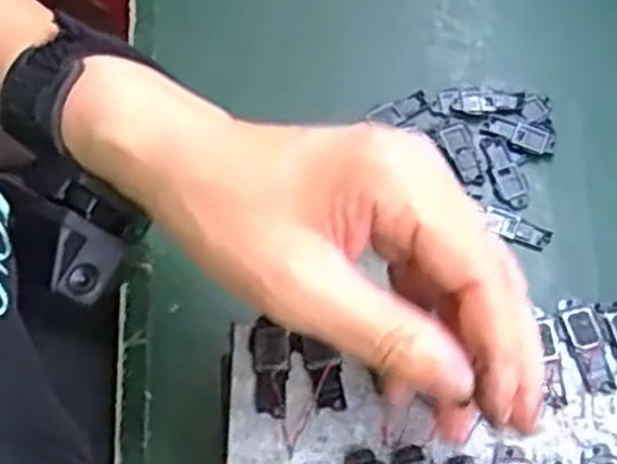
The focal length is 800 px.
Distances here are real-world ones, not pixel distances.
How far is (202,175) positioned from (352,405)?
0.357 ft

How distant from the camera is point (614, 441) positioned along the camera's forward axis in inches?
11.22

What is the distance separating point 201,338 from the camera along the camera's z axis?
14.94 inches

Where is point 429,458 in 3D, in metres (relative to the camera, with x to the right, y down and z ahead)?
(0.044, 0.083, 0.285)

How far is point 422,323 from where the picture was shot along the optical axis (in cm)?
22.4

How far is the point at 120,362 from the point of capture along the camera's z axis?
37.2 cm

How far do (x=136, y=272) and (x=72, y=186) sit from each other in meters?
0.091

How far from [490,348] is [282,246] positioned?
65 mm

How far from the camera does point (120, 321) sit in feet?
1.252

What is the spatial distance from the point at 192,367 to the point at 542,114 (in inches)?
8.71

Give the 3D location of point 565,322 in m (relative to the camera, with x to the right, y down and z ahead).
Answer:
(0.102, 0.036, 0.302)

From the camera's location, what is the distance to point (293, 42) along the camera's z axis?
0.584 metres

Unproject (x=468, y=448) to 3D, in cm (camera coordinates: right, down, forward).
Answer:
(6.0, 8.1, 28.7)

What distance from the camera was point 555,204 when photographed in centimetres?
39.4

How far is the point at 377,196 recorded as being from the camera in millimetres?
220

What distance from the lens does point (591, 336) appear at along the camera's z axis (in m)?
0.299
